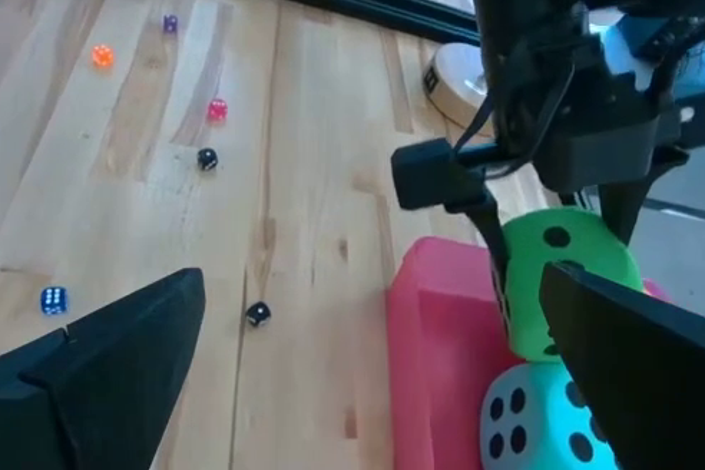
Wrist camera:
1. Camera's-eye view: which sideways move, left or right, would carry the gripper clear of the teal die near (540, 436)?
left
2. Suppose a coordinate system puts the small black die near (258, 313) at a lower x than the teal die near (540, 436). Toward which image side, right or left, does x increase?
right
3. Which of the small black die near (258, 313) or the teal die near (540, 436) has the larger y coordinate if y increases upward in the image?
the small black die
